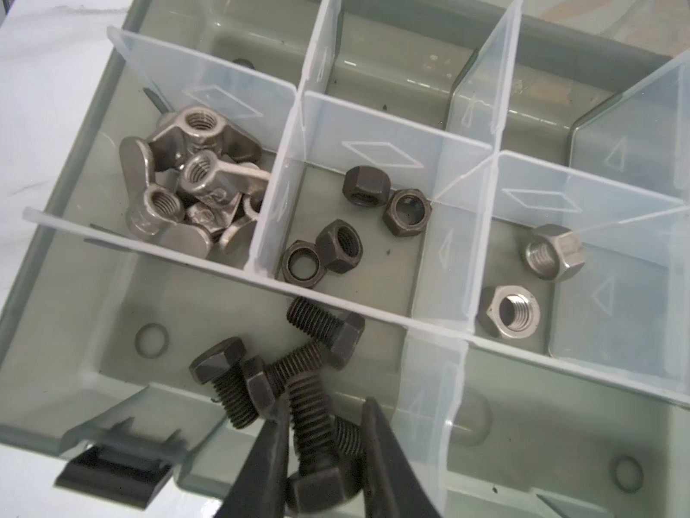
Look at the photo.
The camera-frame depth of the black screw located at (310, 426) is 8.1 centimetres.
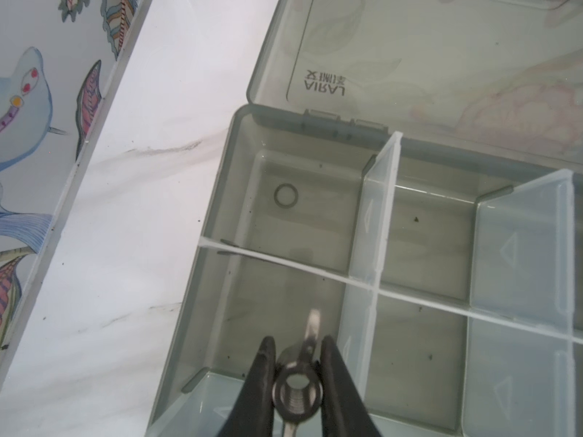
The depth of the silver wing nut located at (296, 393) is 6.8 centimetres.
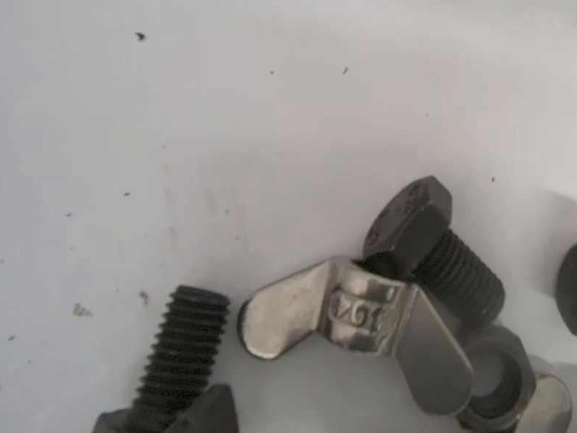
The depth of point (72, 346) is 13.3 centimetres.
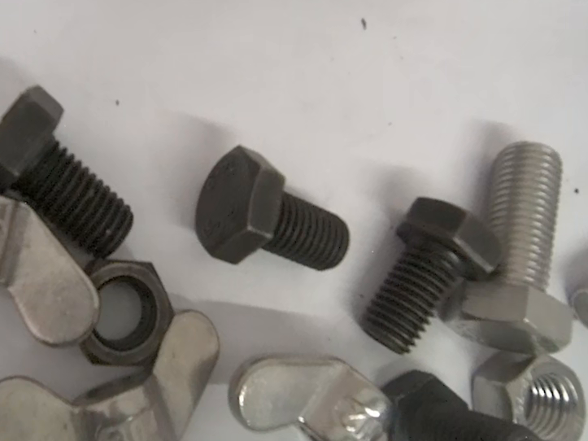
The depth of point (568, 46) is 19.6 centimetres.
